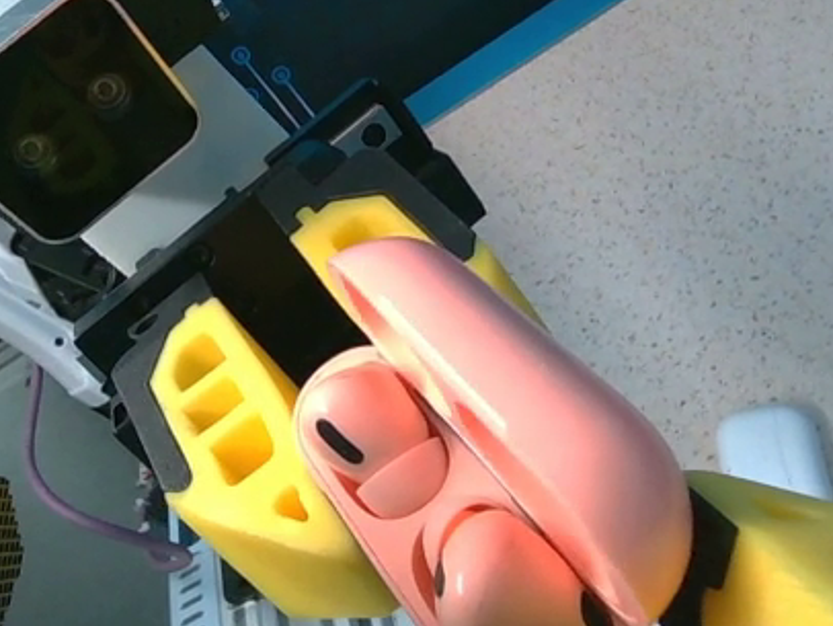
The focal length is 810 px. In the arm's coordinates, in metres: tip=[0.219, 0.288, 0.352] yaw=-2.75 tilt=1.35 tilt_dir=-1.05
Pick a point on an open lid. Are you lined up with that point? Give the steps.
Open lid: at (540, 372)
Where the gripper would land if lowered vertically: (376, 555)
Gap right in the picture ~ 0.029 m
Gap up in the picture ~ 0.005 m
Picture right, in the arm's axes = (cos(yaw), sin(yaw)) = (cos(-2.75), sin(-2.75)) = (-0.924, -0.382)
Picture up, in the arm's axes = (-sin(yaw), cos(yaw)) = (0.382, -0.924)
Move = gap right * picture right + gap up * picture up = 0.029 * (-0.924, -0.382) + 0.005 * (0.382, -0.924) = (-0.025, -0.016) m
New position = tip + move = (0.219, 0.288) + (-0.025, -0.016) = (0.194, 0.272) m
Length of the move = sqrt((-0.025)**2 + (-0.016)**2) = 0.030 m
Lined up (within 0.02 m)? 0.030 >= 0.02, so no
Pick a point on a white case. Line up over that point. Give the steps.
White case: at (772, 442)
Where the gripper would land if lowered vertically: (376, 555)
Gap right in the picture ~ 0.056 m
Gap up in the picture ~ 0.166 m
Picture right, in the arm's axes = (cos(yaw), sin(yaw)) = (cos(-2.75), sin(-2.75)) = (-0.924, -0.382)
Picture up, in the arm's axes = (-sin(yaw), cos(yaw)) = (0.382, -0.924)
Move = gap right * picture right + gap up * picture up = 0.056 * (-0.924, -0.382) + 0.166 * (0.382, -0.924) = (0.012, -0.175) m
New position = tip + move = (0.219, 0.288) + (0.012, -0.175) = (0.231, 0.113) m
Length of the move = sqrt(0.012**2 + (-0.175)**2) = 0.175 m
Lined up before moving (within 0.02 m)? 0.175 >= 0.02, so no
